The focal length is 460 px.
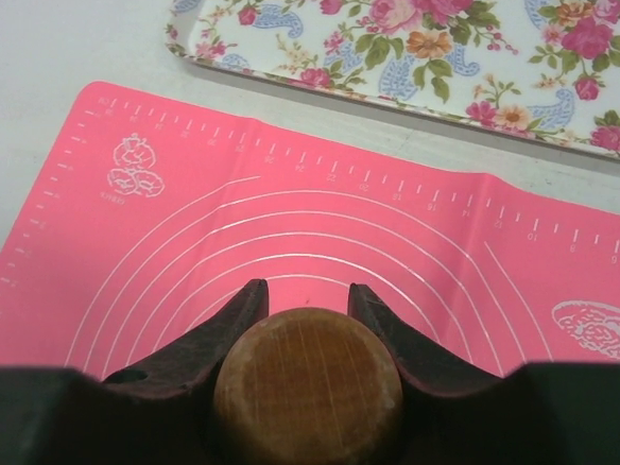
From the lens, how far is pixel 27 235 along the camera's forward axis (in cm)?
28.7

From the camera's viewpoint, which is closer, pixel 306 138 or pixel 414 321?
pixel 414 321

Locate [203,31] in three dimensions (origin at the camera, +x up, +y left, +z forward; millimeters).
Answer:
(130, 69, 298)

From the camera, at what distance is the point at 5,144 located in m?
0.31

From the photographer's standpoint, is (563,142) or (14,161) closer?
(563,142)

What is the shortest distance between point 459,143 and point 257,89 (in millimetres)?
124

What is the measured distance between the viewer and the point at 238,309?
114 mm

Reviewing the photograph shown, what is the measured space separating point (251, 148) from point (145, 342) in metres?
0.12

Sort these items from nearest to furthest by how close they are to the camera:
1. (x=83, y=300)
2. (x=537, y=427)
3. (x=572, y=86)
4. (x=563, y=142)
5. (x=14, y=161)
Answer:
(x=537, y=427), (x=563, y=142), (x=572, y=86), (x=83, y=300), (x=14, y=161)

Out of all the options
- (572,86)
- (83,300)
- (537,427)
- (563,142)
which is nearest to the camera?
(537,427)

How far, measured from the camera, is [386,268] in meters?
0.24

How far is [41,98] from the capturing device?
1.025 ft

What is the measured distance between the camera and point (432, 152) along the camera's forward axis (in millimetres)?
253

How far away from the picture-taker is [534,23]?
0.842 ft

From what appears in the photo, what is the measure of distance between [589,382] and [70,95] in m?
0.34

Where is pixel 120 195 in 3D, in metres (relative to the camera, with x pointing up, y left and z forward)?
(0.022, 0.115, 0.282)

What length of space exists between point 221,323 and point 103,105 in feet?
0.82

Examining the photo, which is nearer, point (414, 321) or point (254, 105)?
point (414, 321)

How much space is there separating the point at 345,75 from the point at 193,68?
9.9 cm

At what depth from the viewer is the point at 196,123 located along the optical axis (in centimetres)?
28.4

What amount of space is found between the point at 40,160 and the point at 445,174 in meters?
0.25

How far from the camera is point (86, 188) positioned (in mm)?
288

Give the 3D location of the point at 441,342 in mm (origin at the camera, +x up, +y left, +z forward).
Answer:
(-54, -65, 225)
